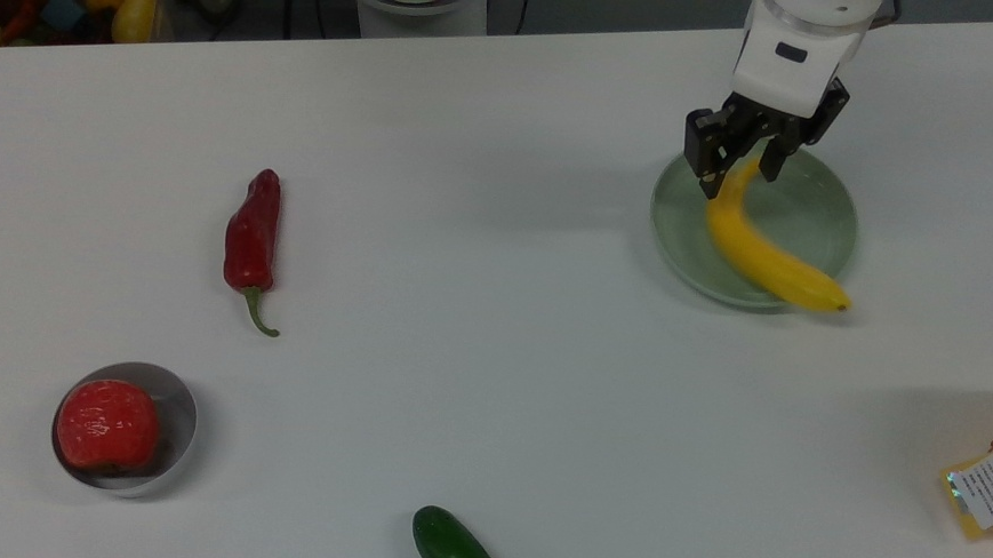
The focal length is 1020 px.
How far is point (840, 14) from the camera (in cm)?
70.5
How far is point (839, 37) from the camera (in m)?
0.72
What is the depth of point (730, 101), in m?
0.83
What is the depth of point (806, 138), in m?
0.89
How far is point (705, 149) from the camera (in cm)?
84.5
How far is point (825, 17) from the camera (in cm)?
70.7
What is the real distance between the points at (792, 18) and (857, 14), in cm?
4.4
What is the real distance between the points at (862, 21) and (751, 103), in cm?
10.9
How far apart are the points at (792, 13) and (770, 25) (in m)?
0.02
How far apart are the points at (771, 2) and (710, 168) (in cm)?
18.1
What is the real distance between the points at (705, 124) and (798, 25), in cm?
12.1
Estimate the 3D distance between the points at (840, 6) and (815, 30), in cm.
2.3
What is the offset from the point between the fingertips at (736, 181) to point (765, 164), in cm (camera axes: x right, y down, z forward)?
2.6, -1.5, -0.1
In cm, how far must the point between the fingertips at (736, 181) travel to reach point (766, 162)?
3.1
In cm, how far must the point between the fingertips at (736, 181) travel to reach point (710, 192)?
3.8
